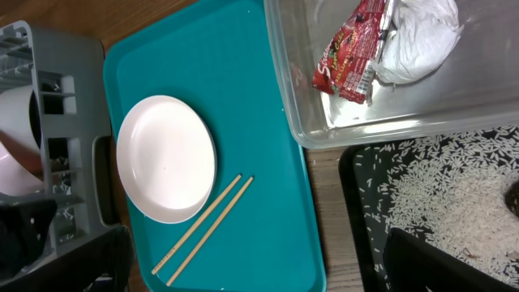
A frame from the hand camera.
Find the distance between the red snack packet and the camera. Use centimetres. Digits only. 27.0
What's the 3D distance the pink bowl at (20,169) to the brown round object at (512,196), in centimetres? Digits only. 55.5
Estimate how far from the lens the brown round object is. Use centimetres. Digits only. 23.6
